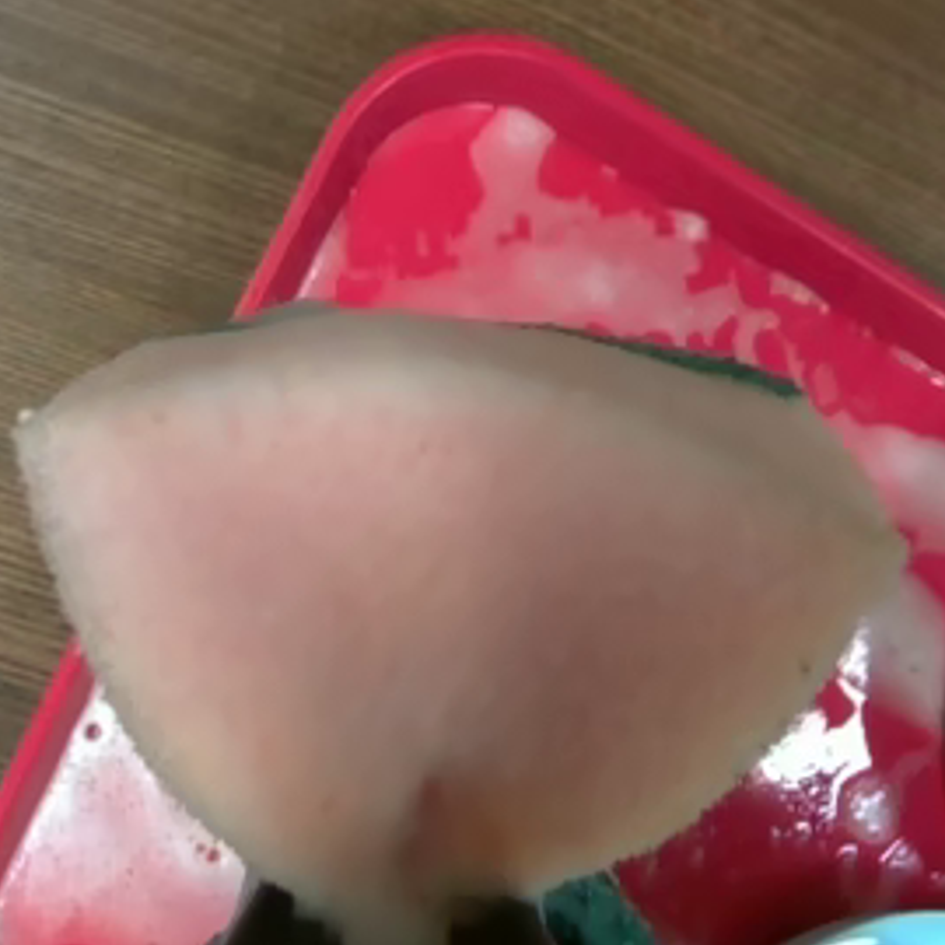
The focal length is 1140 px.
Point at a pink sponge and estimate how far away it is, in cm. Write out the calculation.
Location: (467, 603)
Endpoints: (416, 315), (549, 884)
Span in the image = sqrt((549 - 416)^2 + (884 - 315)^2) = 584 px
Actual span ≈ 4.6 cm
Depth = focal length * actual span / span in the image = 1140 * 4.6 / 584 = 9.0 cm
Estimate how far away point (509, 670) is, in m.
0.09
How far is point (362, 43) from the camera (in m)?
0.29
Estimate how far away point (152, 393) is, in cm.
8.9
